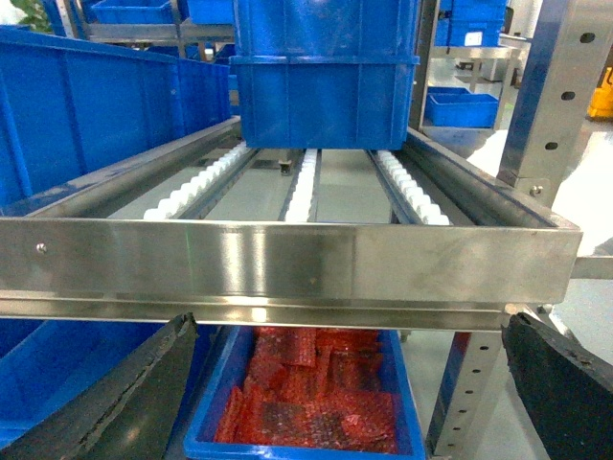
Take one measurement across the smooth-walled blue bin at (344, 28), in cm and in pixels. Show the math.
Real size: about 31.5 cm
Endpoints: (236, 28), (415, 28)
Size in pixels = 415 - 236 = 179 px
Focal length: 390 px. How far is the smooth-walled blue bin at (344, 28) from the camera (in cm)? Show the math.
Depth = focal length * real size / size in pixels = 390 * 31.5 / 179 = 68.6 cm
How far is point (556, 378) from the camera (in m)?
0.08
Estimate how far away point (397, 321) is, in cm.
35.2
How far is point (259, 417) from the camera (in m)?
0.70
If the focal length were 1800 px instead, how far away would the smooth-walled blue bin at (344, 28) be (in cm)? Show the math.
Depth = focal length * real size / size in pixels = 1800 * 31.5 / 179 = 316.8 cm
